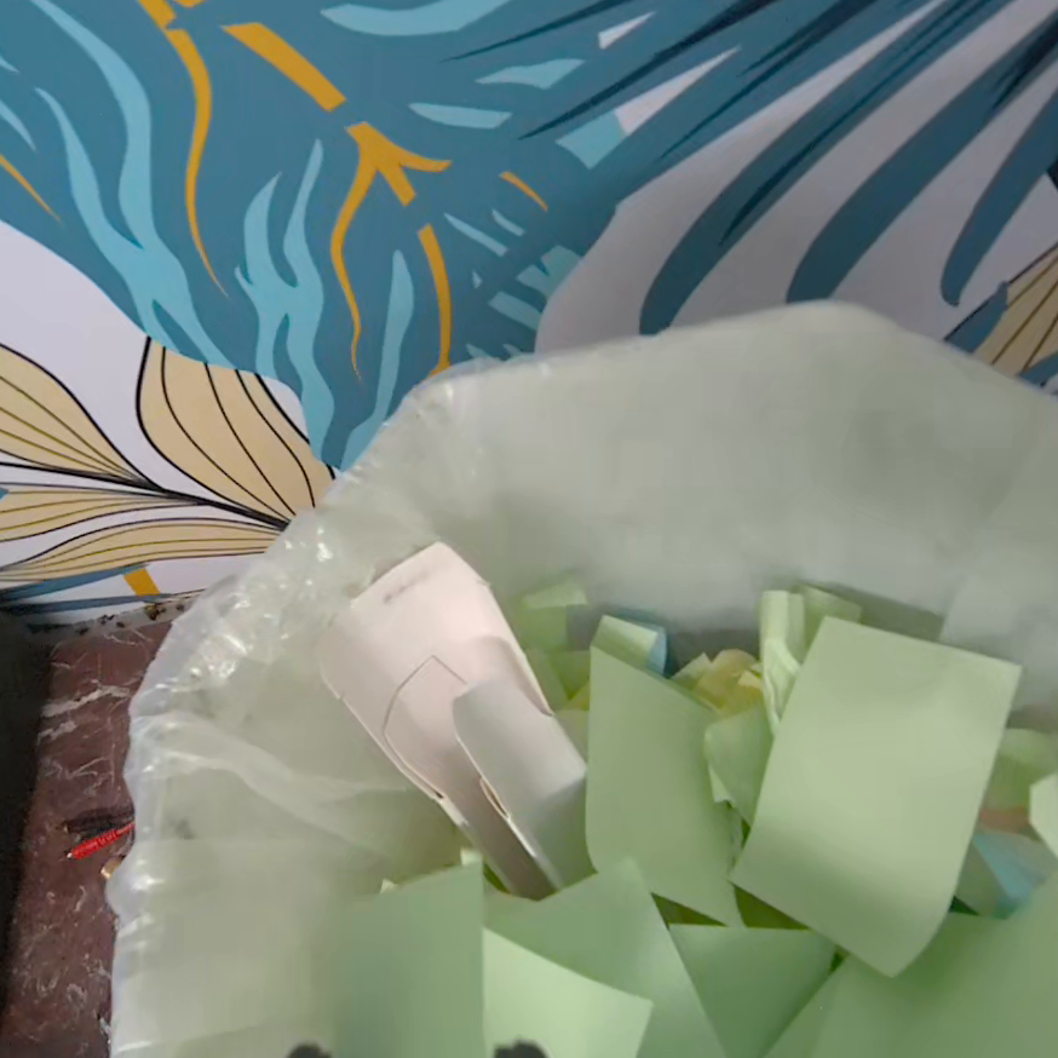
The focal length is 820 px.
Question: Sanity check: how long is the green sticky note at (895,709) really (meters)?
Answer: 0.074 m

Question: Range to the green sticky note at (895,709) (meters)?
Answer: 0.205 m

